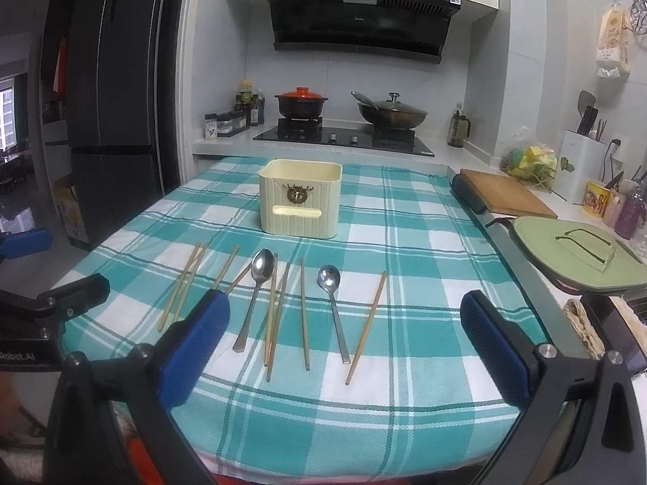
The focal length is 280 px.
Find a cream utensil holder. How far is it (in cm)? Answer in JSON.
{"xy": [299, 191], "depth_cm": 51.7}
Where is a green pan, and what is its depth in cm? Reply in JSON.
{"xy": [577, 255], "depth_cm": 40.5}
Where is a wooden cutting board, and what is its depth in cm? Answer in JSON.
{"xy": [501, 194], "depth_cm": 67.6}
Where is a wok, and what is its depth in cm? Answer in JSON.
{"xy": [392, 114], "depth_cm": 109.4}
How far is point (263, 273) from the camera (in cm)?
42.8
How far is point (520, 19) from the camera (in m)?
0.773
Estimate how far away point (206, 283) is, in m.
0.400
